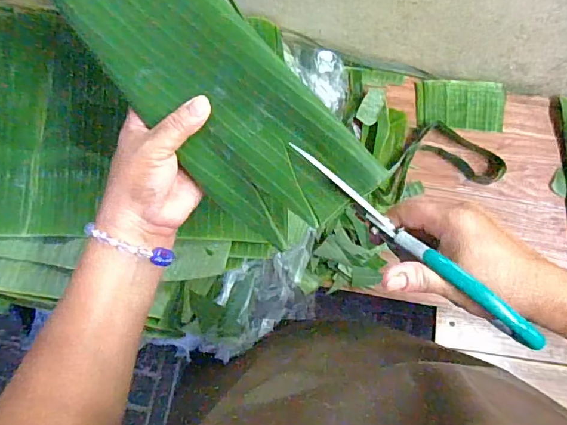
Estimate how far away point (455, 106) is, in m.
0.61
